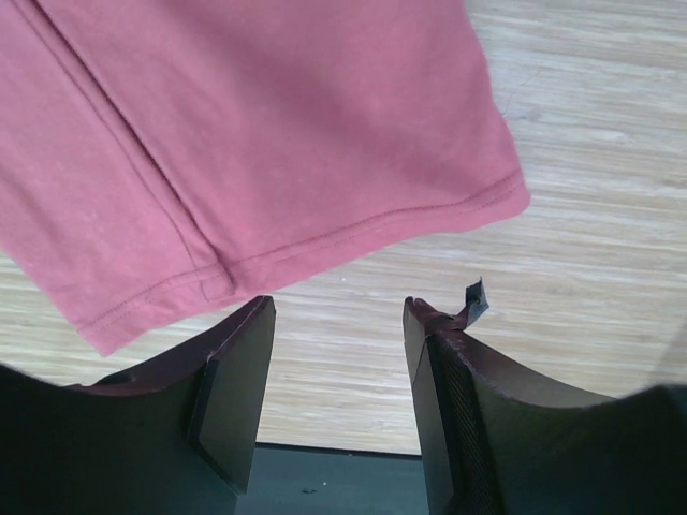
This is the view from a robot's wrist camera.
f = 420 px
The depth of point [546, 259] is 22 centimetres.
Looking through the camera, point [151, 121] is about 19 centimetres away.
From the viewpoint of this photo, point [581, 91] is 18 centimetres away.
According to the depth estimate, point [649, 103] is 18 centimetres from the camera.
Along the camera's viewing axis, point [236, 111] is 19 centimetres out.
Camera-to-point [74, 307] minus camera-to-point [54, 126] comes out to 5 centimetres.
